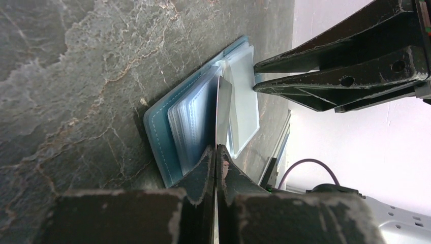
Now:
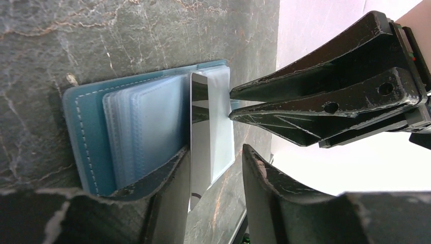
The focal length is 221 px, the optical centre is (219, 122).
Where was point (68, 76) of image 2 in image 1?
[140, 100]
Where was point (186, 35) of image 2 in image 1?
[214, 29]
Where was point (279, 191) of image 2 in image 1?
on the gripper
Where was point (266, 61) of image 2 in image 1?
[283, 20]
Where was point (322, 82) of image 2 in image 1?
[342, 57]
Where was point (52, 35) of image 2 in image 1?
[128, 73]
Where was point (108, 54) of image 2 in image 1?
[162, 72]
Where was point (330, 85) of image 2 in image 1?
[349, 59]
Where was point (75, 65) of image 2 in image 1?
[144, 89]
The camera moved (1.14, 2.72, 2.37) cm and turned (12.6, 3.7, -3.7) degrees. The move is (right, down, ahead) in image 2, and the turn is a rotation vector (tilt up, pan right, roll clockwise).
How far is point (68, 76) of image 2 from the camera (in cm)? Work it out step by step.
Match in image 1: (140, 100)
Lens distortion: small
With the camera's turn undone = (140, 100) rotated by (-12.6, -3.7, 3.7) degrees = (124, 143)
Parallax in y = 143 - 76 = 67 px
Pixels from centre = 143 - 122 = 21 px
Depth = (focal length × move down - pixels from centre × move ahead) / parallax = (221 × 2.72 - 21 × 2.37) / 67 = (601.12 - 49.77) / 67 = 551.35 / 67 = 8.2 cm
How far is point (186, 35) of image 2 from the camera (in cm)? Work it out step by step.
Match in image 1: (214, 29)
Lens distortion: small
With the camera's turn undone = (214, 29) rotated by (-12.6, -3.7, 3.7) degrees = (205, 81)
Parallax in y = 81 - 35 = 46 px
Pixels from centre = 81 - 122 = -41 px
Depth = (focal length × move down - pixels from centre × move ahead) / parallax = (221 × 2.72 - (-41) × 2.37) / 46 = (601.12 - (-97.17)) / 46 = 698.29 / 46 = 15.2 cm
